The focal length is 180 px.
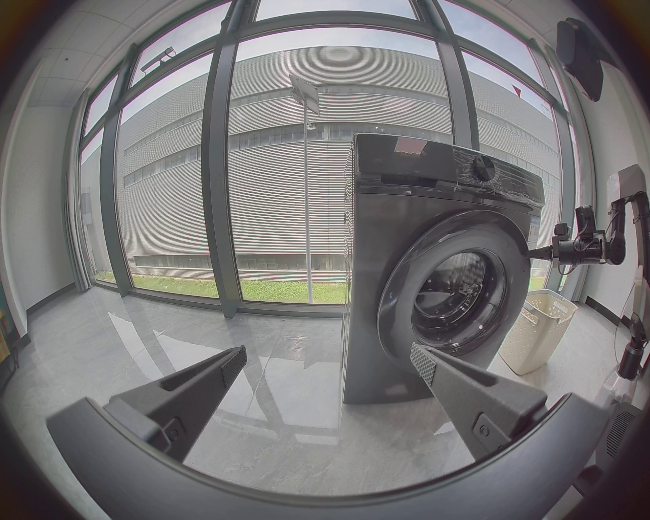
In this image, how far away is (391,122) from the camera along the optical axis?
31.60 inches

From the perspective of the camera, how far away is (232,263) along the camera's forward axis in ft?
3.504

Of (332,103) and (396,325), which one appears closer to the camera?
(396,325)

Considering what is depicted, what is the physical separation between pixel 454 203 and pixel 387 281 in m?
0.221

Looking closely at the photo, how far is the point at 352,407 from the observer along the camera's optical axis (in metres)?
0.527

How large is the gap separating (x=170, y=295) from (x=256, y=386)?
1220 mm

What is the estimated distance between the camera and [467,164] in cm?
28.0

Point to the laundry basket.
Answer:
[538,331]

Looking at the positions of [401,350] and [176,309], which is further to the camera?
[176,309]

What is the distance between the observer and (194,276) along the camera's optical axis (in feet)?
3.814

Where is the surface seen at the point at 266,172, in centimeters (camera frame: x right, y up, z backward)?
(-33.4, 51.1, -93.7)

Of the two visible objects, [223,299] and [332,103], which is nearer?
[332,103]

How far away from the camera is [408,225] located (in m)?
0.334

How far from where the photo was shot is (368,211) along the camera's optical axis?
331 millimetres

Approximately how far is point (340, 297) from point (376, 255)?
2.637 feet

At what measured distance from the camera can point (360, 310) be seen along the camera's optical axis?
0.399 meters

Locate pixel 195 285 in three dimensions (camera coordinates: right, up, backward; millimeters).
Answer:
(-1010, -202, -1185)

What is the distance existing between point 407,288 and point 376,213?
169mm
